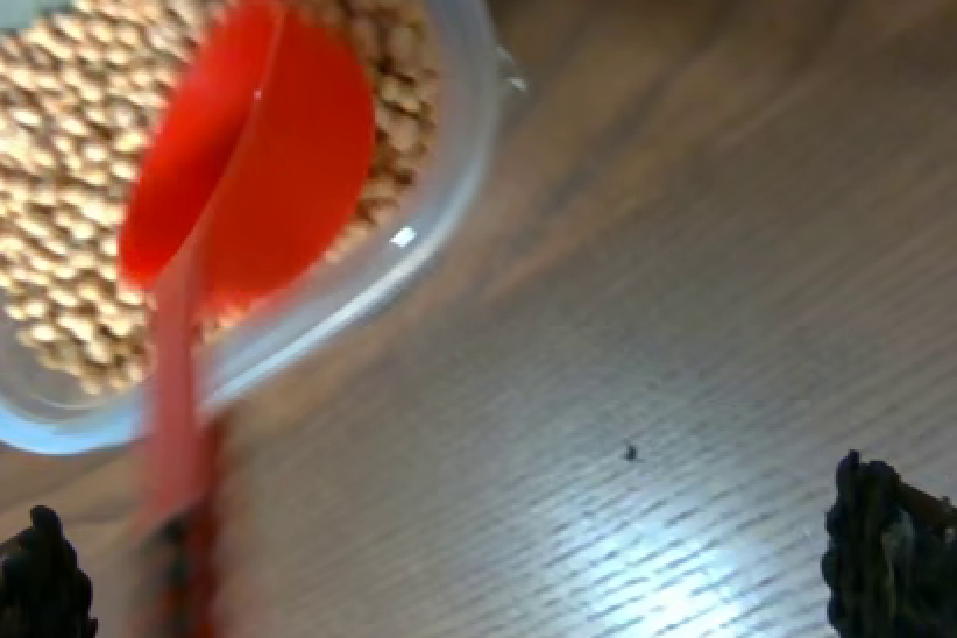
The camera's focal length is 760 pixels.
the scoop near (243, 201) ahead of fingertips along the gripper's axis: 6.8 cm
lateral correction for the scoop near (243, 201): left
required vertical end effector shift to the scoop near (243, 201), wrist frame: 2.7 cm up
